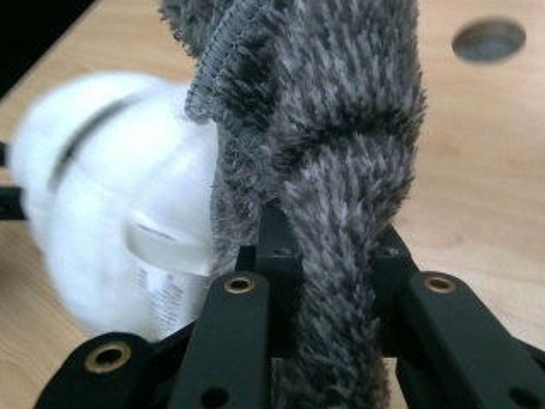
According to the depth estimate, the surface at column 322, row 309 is 7.5 cm from the camera.
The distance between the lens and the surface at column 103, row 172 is 18.2 cm.
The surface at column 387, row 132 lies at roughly 7.8 cm from the camera.
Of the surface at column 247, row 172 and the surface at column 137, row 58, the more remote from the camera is the surface at column 137, row 58.
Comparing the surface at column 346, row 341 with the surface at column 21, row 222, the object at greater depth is the surface at column 21, row 222.
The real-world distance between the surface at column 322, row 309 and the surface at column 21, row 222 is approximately 39.2 cm.
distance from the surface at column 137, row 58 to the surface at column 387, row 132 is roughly 44.1 cm
